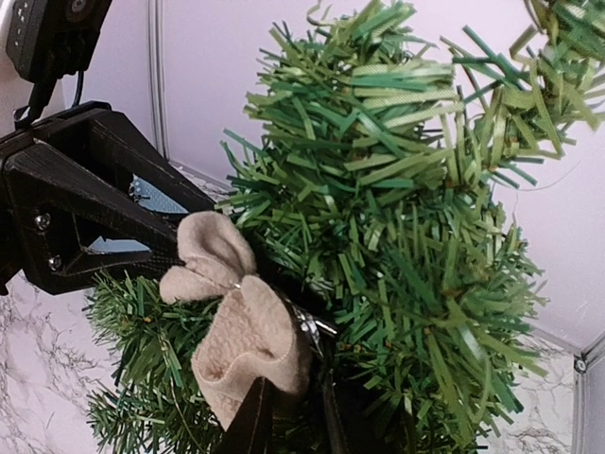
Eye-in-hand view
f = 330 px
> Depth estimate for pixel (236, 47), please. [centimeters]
about 59.9 centimeters
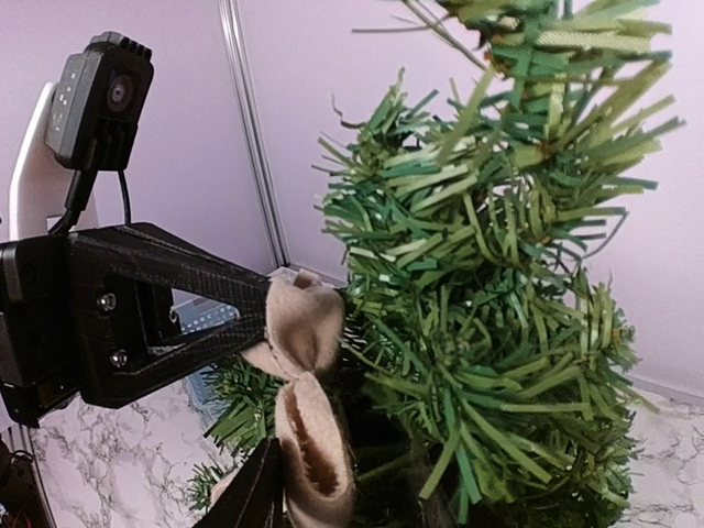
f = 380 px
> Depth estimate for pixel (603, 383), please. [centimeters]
about 7.5 centimeters
